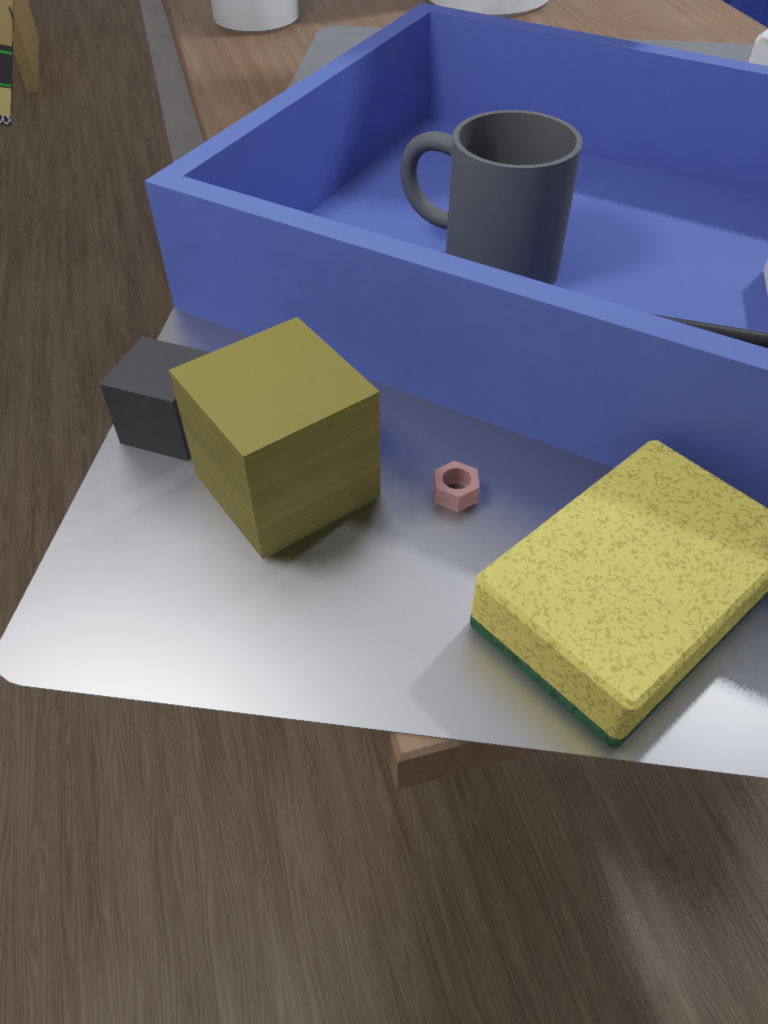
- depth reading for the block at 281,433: 302 mm
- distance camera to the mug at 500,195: 413 mm
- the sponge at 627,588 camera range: 291 mm
